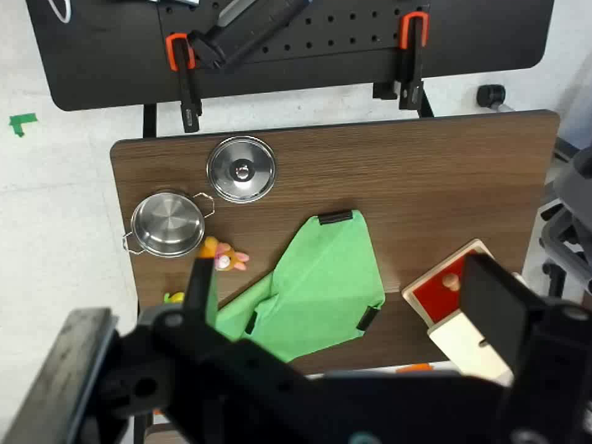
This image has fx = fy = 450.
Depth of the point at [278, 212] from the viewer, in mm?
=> 700 millimetres
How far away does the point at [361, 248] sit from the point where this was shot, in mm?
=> 745 millimetres
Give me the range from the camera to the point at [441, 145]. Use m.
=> 0.684 metres
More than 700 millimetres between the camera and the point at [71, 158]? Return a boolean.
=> true
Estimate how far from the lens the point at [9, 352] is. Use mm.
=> 1541 millimetres
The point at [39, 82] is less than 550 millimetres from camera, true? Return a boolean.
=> false
